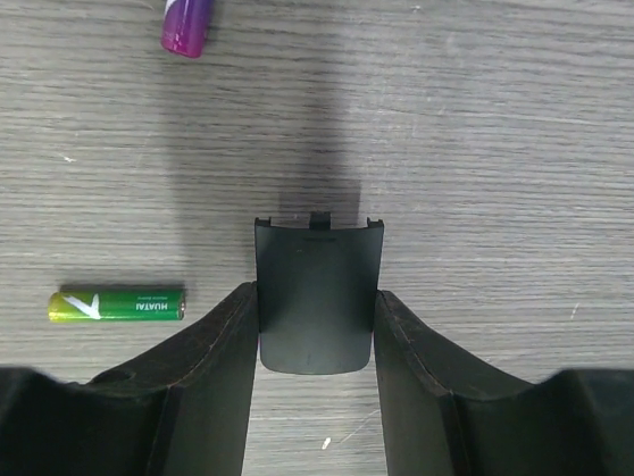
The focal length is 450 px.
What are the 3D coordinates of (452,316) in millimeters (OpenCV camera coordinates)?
(54, 31, 177)

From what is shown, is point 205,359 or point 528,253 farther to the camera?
point 528,253

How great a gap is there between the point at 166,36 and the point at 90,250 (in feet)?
0.25

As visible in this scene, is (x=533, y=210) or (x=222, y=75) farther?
(x=533, y=210)

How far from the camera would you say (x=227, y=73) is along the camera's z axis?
0.12m

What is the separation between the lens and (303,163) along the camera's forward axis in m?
0.14

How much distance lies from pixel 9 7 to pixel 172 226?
0.230 ft

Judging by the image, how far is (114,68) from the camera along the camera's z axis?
0.12 meters

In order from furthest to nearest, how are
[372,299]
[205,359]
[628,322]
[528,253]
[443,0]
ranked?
[628,322]
[528,253]
[372,299]
[443,0]
[205,359]

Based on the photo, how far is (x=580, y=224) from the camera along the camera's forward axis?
0.16 meters

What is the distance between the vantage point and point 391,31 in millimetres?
122

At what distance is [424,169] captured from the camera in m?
0.14

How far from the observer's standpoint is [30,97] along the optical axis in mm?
122

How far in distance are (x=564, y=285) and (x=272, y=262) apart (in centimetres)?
12.0

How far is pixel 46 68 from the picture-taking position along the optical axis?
0.12m

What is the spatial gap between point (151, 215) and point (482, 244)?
4.53 inches

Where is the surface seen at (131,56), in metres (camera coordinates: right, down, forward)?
(-0.050, -0.049, 0.119)

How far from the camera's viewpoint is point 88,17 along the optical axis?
11.4cm

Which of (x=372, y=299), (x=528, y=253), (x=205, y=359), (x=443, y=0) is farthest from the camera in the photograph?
(x=528, y=253)

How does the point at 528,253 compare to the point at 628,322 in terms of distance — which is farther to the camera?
the point at 628,322

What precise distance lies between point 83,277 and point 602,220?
0.611 feet

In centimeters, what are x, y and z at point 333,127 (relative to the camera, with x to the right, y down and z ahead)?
(0.5, -3.3, 13.4)

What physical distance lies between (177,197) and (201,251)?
0.069 feet
